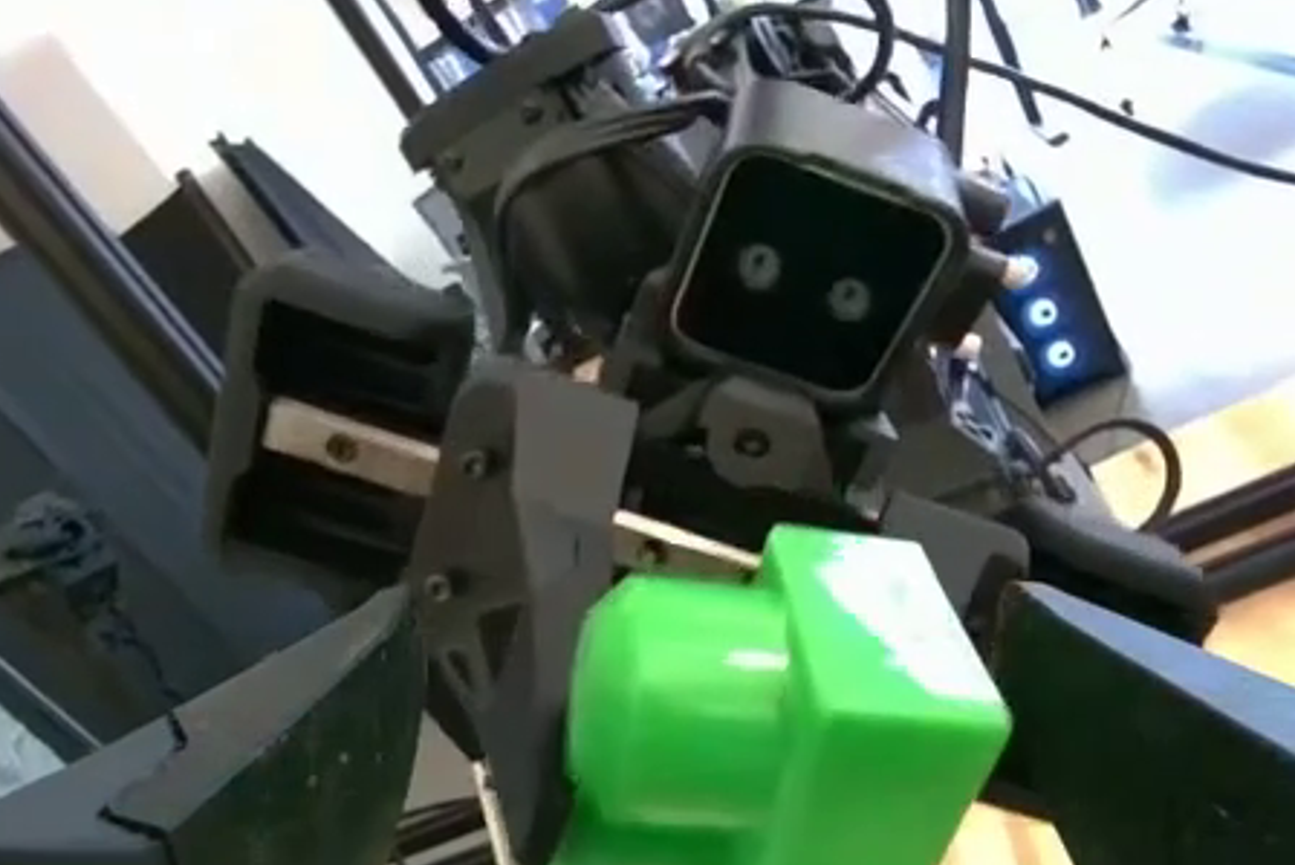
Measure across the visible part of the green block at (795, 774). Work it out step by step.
Physical size ≈ 4.0 cm
Opposite edges: (567, 745), (974, 798)
Apparent size = √((974 − 567)² + (798 − 745)²) = 410 px
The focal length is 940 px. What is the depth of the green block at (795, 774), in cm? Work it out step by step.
Depth = focal length × physical size / apparent size = 940 × 4.0 / 410 = 9.2 cm
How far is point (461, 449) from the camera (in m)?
0.154
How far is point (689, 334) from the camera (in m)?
0.179
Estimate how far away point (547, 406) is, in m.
0.149
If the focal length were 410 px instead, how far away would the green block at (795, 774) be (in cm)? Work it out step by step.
Depth = focal length × physical size / apparent size = 410 × 4.0 / 410 = 4.0 cm
